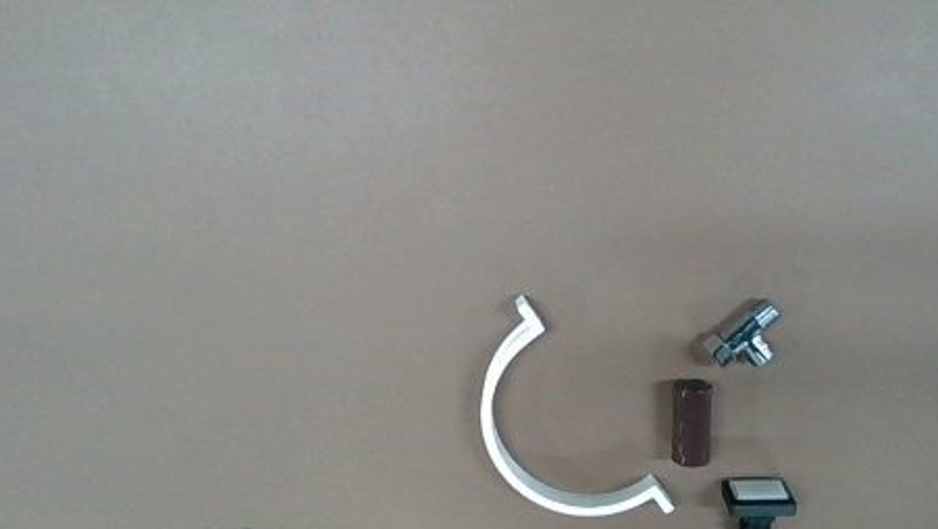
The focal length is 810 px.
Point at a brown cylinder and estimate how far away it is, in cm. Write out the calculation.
Pixel: (691, 396)
Opposite edges: (692, 380), (692, 465)
Span in the image = 465 − 380 = 85 px
Actual span ≈ 6.5 cm
Distance from the camera = focal length × actual span ÷ span in the image = 810 × 6.5 ÷ 85 = 61.9 cm
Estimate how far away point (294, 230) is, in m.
0.59
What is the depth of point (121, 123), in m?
0.58
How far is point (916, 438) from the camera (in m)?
0.64
